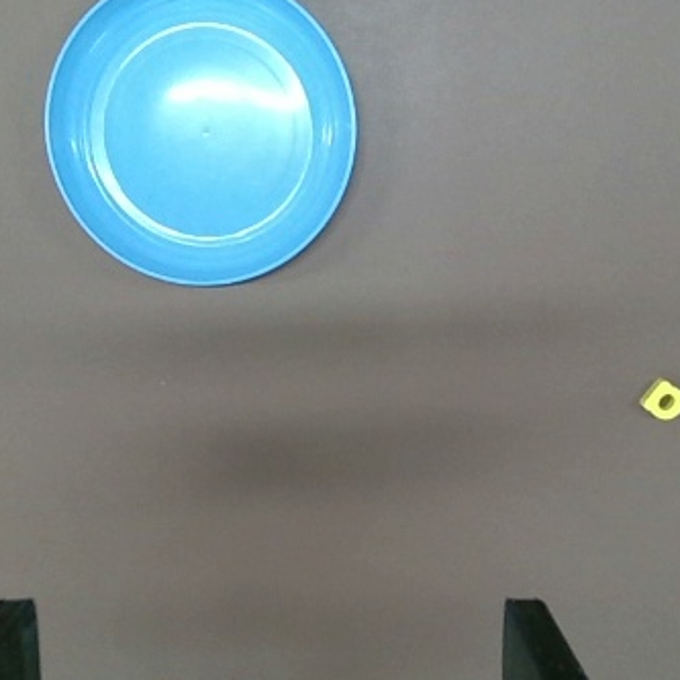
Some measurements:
The gripper's vertical error to the blue plate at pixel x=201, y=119, expressed in its own frame, is 160 mm up.
The lateral shift required before the jaws line up with the blue plate is 70 mm to the left.
Along the gripper's pointing direction, the blue plate lies ahead of the fingertips by 369 mm.
